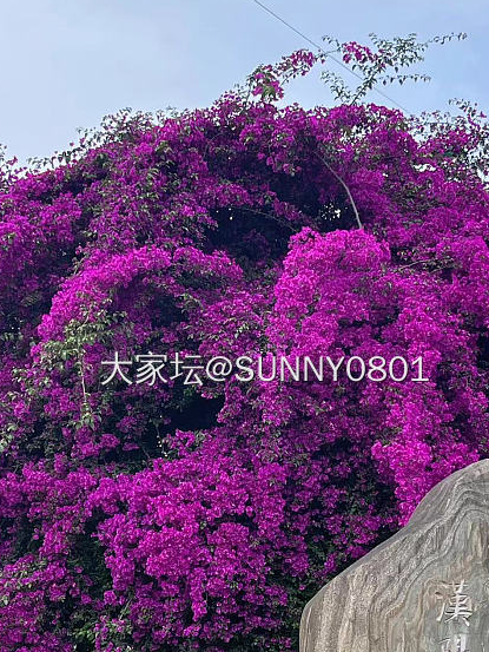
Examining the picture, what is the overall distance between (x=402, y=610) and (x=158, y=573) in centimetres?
246

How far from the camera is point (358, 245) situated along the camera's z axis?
683 centimetres

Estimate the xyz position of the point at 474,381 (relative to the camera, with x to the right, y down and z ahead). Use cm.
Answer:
(169, 41, 700)

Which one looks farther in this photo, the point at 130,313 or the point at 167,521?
the point at 130,313

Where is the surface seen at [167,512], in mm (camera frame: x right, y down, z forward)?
(-512, 1242, 6346)

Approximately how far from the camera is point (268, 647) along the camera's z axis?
6.72 m

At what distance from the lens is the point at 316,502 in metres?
7.21

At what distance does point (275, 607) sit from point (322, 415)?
1407mm

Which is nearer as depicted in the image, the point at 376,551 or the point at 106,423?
the point at 376,551

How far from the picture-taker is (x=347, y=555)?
6852mm

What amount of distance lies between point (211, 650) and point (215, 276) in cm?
283

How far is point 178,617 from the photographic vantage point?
6472 mm

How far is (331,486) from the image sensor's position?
7.05 metres

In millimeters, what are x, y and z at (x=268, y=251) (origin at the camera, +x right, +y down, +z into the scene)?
(215, -673, 8723)

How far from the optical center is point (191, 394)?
7.43 m

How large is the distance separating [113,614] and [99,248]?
9.04ft

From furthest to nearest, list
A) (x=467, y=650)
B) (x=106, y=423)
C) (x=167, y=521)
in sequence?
1. (x=106, y=423)
2. (x=167, y=521)
3. (x=467, y=650)

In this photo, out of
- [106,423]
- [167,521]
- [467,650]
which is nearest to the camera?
[467,650]

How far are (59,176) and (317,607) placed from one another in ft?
17.2

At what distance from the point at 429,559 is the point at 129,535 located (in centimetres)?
270

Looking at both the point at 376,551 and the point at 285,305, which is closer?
the point at 376,551

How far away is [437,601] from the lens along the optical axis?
4.29 metres

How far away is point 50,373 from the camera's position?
278 inches
